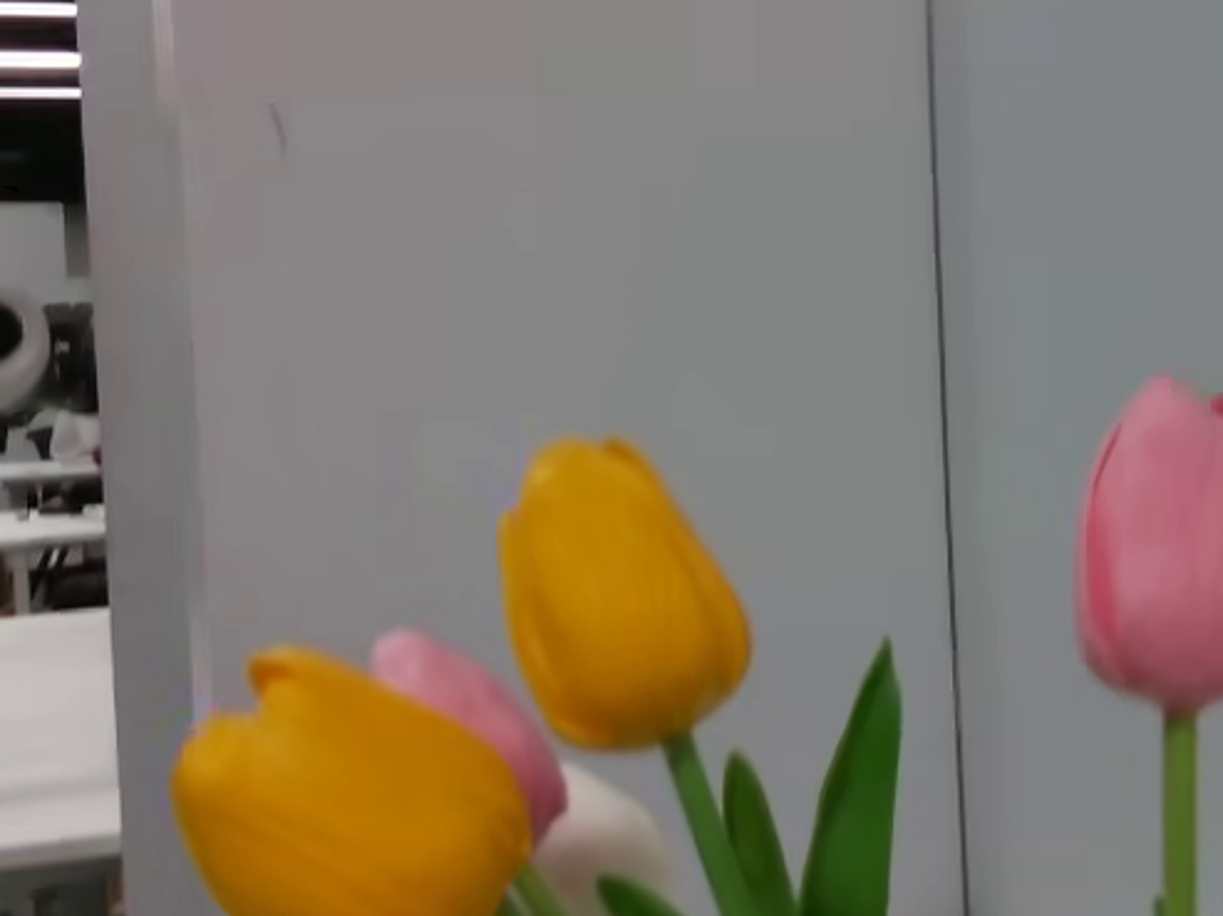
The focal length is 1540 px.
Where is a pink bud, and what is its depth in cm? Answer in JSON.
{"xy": [422, 669], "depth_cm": 26.0}
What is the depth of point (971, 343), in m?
0.806
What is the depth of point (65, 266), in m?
5.738
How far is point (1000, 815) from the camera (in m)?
0.828
